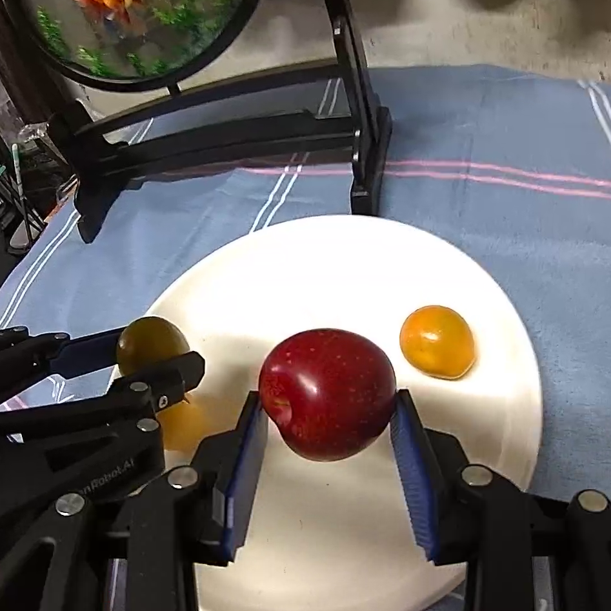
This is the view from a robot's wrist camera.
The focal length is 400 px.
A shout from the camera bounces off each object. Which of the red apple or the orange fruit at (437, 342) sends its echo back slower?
the orange fruit
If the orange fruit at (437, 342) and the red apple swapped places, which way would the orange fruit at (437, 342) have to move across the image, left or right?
left
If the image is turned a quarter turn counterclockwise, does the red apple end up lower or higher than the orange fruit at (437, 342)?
lower
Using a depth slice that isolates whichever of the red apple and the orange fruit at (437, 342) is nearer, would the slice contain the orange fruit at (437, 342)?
no
